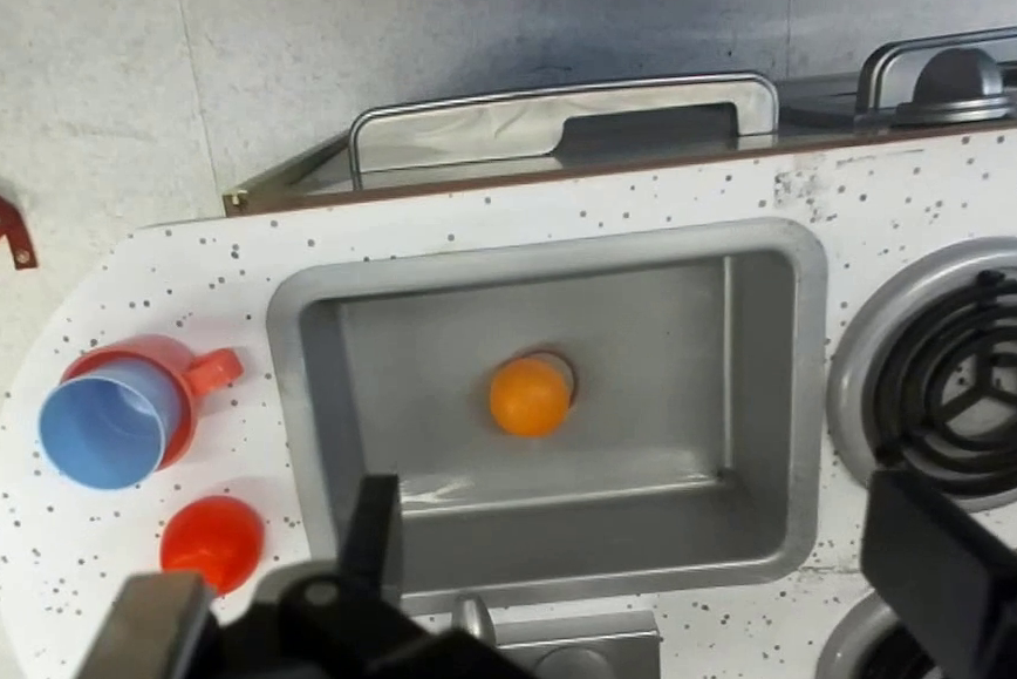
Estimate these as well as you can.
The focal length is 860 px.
- Does the width of the sink near (632, 324) exceed 0.12 m?
(a) Yes
(b) No
- a
